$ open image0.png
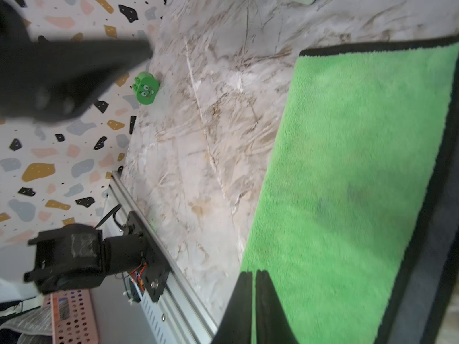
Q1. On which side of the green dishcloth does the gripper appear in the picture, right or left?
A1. left

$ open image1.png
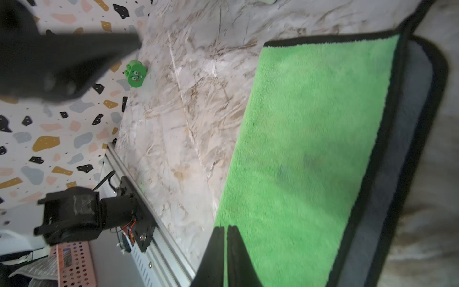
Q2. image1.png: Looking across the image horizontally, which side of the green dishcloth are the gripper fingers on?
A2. left

